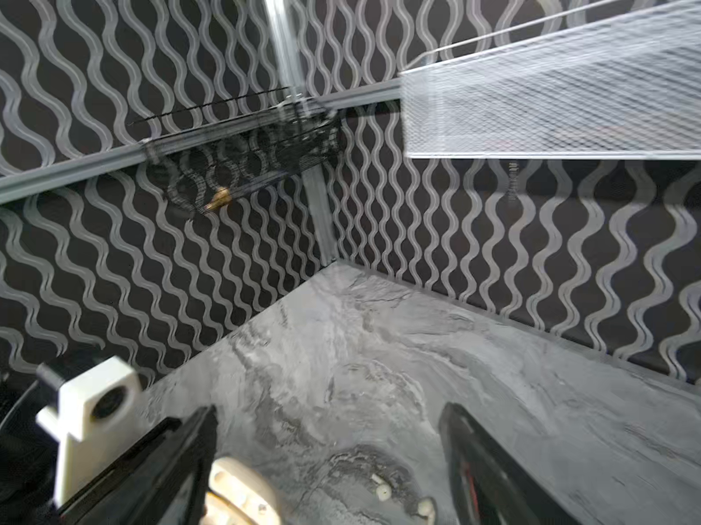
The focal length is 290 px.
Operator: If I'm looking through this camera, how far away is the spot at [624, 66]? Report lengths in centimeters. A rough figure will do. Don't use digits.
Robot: twenty-six centimetres
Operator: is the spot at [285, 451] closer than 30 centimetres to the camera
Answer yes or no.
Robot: no
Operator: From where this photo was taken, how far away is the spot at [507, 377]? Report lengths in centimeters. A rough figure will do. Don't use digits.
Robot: forty-seven centimetres
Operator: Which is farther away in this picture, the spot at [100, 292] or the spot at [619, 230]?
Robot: the spot at [100, 292]
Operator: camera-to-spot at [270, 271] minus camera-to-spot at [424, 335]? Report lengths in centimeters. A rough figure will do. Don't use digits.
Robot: twenty-two centimetres
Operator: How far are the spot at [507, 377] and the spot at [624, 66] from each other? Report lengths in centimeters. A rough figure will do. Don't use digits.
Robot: thirty-eight centimetres
